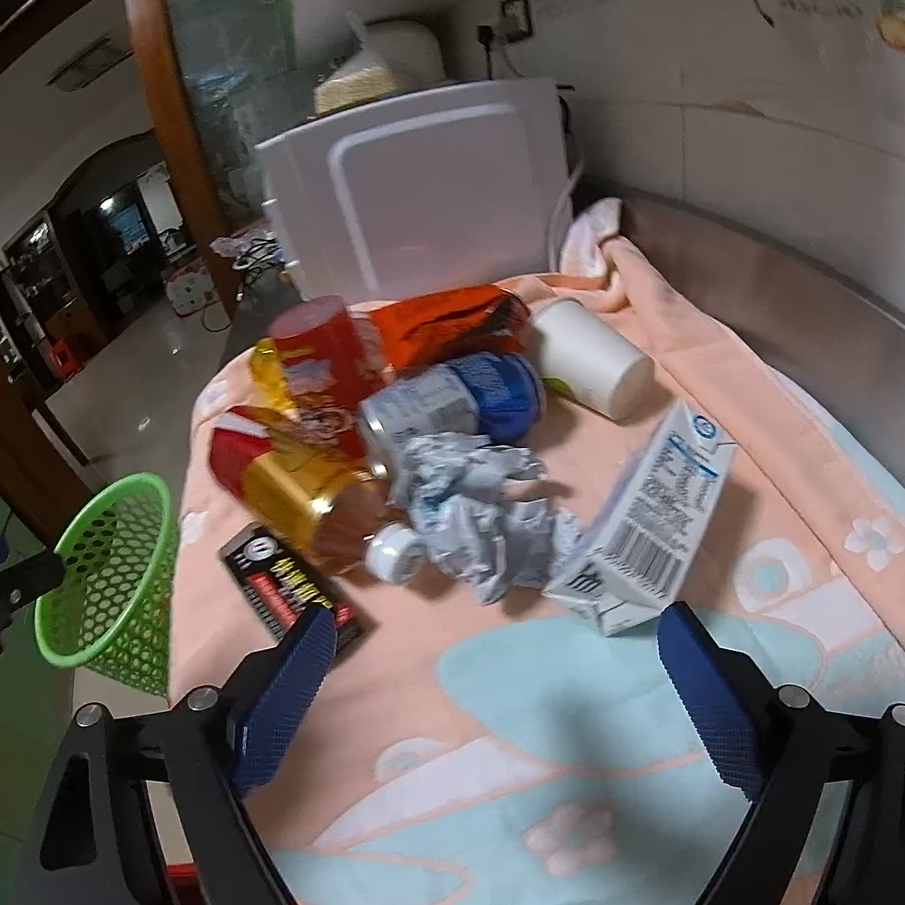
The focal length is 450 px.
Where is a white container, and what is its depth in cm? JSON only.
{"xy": [586, 354], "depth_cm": 29.3}
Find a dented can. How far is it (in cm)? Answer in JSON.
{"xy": [449, 407], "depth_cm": 25.3}
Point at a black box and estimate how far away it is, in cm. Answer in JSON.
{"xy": [290, 589], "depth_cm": 23.5}
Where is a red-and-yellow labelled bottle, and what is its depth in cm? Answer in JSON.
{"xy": [298, 494], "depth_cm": 22.6}
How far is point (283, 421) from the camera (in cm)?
27.3
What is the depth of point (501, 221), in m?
0.40
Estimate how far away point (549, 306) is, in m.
0.31
